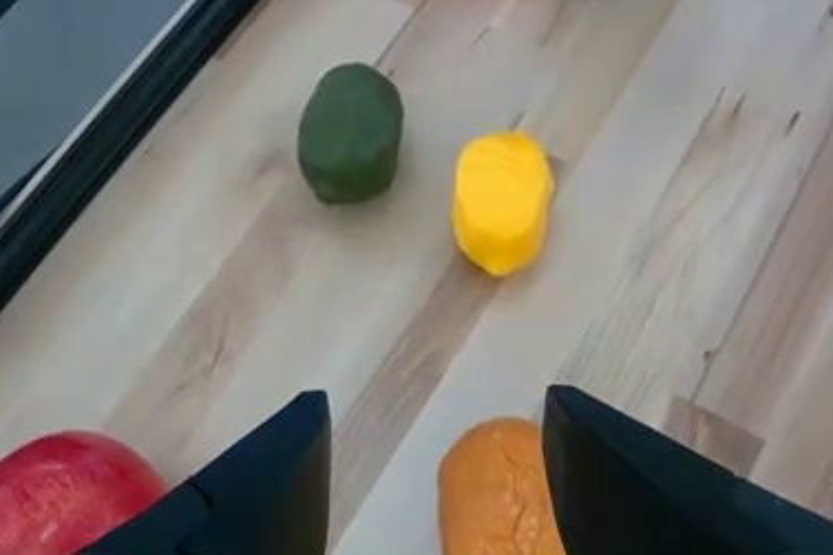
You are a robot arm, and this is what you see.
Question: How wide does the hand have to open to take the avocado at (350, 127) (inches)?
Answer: Around 2.0 in

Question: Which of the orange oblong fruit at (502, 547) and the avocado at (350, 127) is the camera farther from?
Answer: The avocado

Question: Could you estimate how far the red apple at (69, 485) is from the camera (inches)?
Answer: Around 10.7 in

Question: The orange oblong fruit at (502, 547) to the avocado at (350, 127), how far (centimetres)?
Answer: Around 20.3 cm

